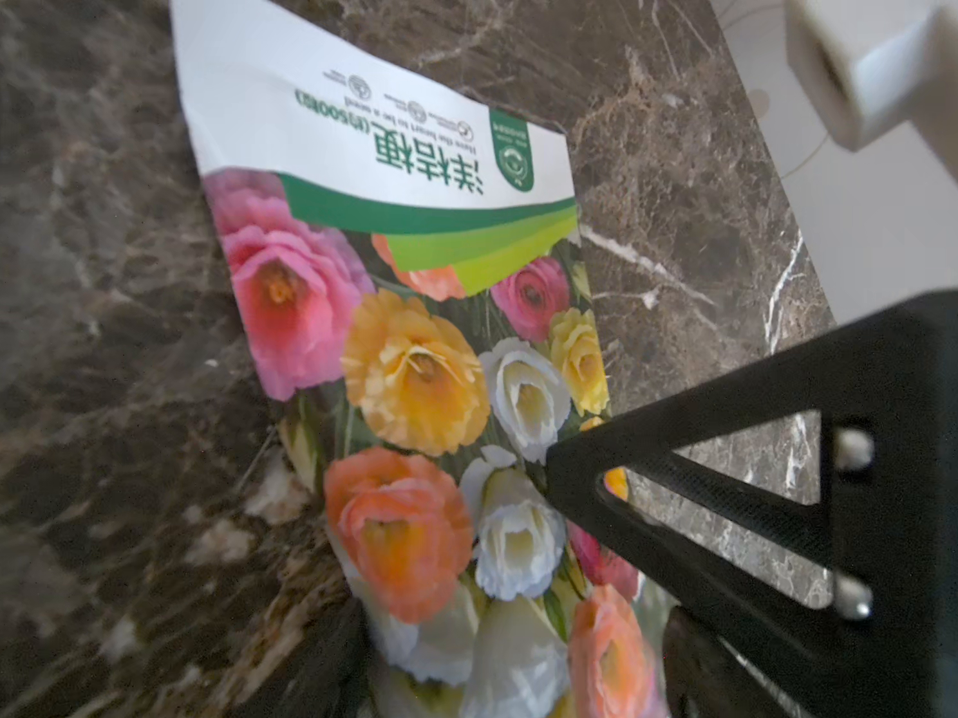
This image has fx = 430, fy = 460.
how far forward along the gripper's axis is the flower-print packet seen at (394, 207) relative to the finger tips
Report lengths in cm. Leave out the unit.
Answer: 5.9
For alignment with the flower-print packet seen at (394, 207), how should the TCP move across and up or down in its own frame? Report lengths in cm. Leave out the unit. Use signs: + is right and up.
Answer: -3.0, 7.6
